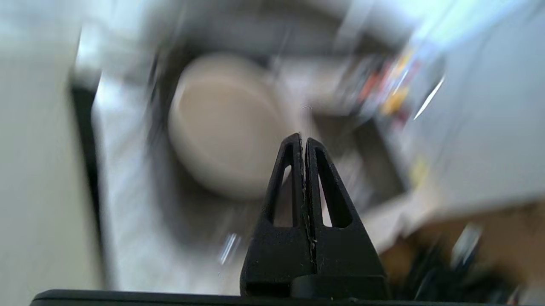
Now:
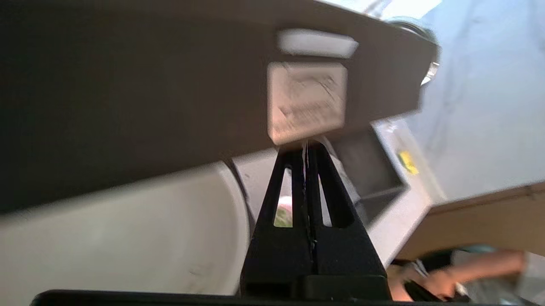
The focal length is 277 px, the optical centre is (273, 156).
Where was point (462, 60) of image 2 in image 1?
[467, 92]
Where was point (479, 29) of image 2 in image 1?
[482, 69]
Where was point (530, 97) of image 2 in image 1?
[521, 126]
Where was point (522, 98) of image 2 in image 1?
[515, 127]
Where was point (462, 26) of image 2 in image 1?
[468, 65]
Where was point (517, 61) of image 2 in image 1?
[511, 97]
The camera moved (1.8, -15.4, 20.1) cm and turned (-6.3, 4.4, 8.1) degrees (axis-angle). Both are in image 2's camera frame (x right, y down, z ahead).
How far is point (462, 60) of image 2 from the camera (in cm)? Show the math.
In image 1: (467, 92)
Lens distortion: small
With the camera's turn undone = (467, 92) rotated by (6.3, -4.4, -8.1) degrees = (431, 38)
Shift in x = 431 - 462 = -31 px
Pixels from centre = 431 - 273 = 158 px
Depth = (focal length * move right - pixels from centre * move ahead) / shift = (277 * 1.8 - 158 * 20.1) / (-31) = (498.6 - 3175.8) / (-31) = -2677.2 / (-31) = 86.4 cm
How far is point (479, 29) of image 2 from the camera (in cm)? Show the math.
In image 1: (482, 69)
Lens distortion: small
With the camera's turn undone = (482, 69) rotated by (6.3, -4.4, -8.1) degrees = (443, 12)
Shift in x = 443 - 479 = -36 px
Pixels from centre = 443 - 273 = 170 px
Depth = (focal length * move right - pixels from centre * move ahead) / shift = (277 * 1.8 - 170 * 20.1) / (-36) = (498.6 - 3417) / (-36) = -2918.4 / (-36) = 81.1 cm
